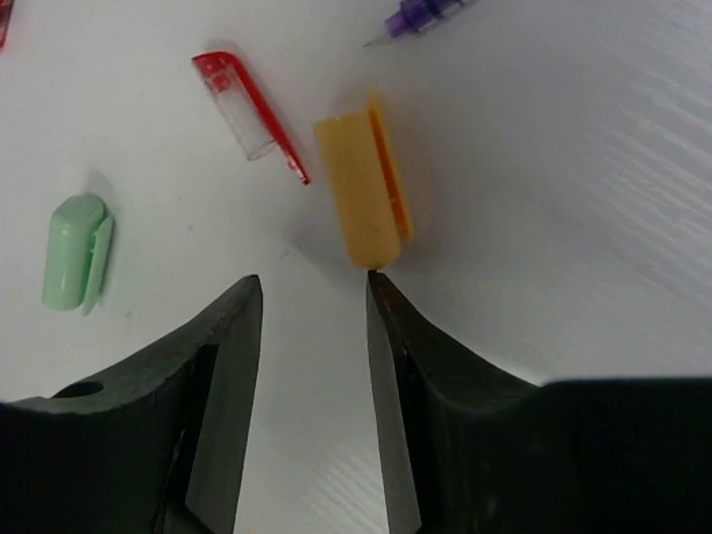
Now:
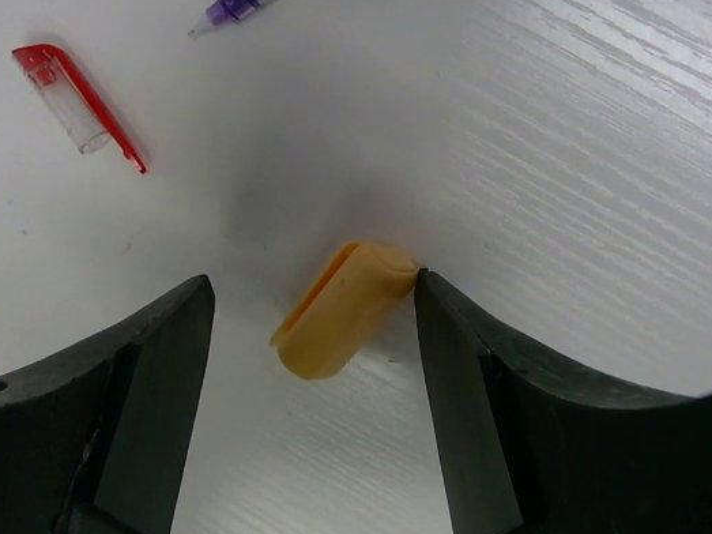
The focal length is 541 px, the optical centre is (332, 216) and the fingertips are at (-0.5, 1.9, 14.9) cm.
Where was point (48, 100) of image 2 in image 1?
[221, 106]
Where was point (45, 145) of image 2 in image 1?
[216, 147]
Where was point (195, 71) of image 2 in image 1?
[367, 84]
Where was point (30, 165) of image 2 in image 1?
[200, 166]
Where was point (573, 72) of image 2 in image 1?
out of view
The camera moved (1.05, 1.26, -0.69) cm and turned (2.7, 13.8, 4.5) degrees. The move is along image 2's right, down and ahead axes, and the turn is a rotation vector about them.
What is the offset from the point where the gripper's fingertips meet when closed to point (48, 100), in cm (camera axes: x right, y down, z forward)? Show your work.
In image 1: (221, 106)
Lens distortion: small
With the camera's turn undone = (221, 106) rotated by (-2.7, -13.8, -4.5) degrees = (69, 139)
Parallax in y = 139 - 100 = 39 px
Pixels from centre = 139 - 216 = -77 px
Depth = (focal length × move down - pixels from centre × move ahead) / parallax = (541 × 1.26 - (-77) × (-0.69)) / 39 = (681.66 - 53.13) / 39 = 628.53 / 39 = 16.1 cm
Right of the camera ≈ -8.6 cm
Down from the camera ≈ -3.5 cm
Offset = (right, down, depth) - fingertips = (-8.6, -3.5, 16.1) - (-0.5, 1.9, 14.9) = (-8.1, -5.4, 1.2) cm
Would the fingertips close on that exact spot? no
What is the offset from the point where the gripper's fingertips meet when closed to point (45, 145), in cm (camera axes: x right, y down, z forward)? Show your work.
In image 1: (216, 147)
Lens distortion: small
With the camera's turn undone = (216, 147) rotated by (-2.7, -13.8, -4.5) degrees = (66, 183)
Parallax in y = 183 - 145 = 38 px
Pixels from centre = 183 - 216 = -33 px
Depth = (focal length × move down - pixels from centre × move ahead) / parallax = (541 × 1.26 - (-33) × (-0.69)) / 38 = (681.66 - 22.77) / 38 = 658.89 / 38 = 17.3 cm
Right of the camera = (x - centre x) × depth / focal length = (45 - 332) × 17.3 / 541 = -9.2 cm
Down from the camera = (y - centre y) × depth / focal length = (145 - 216) × 17.3 / 541 = -2.3 cm
Offset = (right, down, depth) - fingertips = (-9.2, -2.3, 17.3) - (-0.5, 1.9, 14.9) = (-8.7, -4.2, 2.4) cm
Would the fingertips close on that exact spot? no
